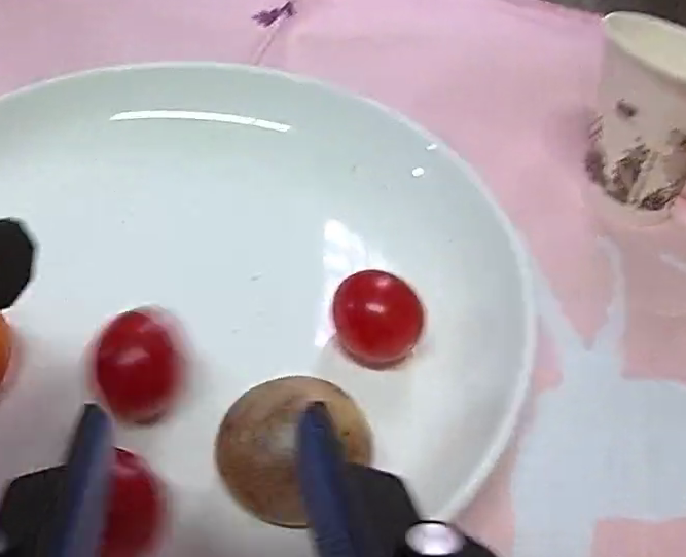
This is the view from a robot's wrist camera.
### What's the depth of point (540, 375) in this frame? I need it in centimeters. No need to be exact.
21 centimetres

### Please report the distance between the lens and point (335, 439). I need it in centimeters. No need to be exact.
11 centimetres

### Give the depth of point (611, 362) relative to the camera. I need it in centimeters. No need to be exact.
22 centimetres

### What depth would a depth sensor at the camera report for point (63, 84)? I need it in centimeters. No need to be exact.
27 centimetres

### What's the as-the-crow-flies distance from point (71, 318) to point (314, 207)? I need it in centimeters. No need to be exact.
11 centimetres

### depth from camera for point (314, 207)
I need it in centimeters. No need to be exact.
26 centimetres

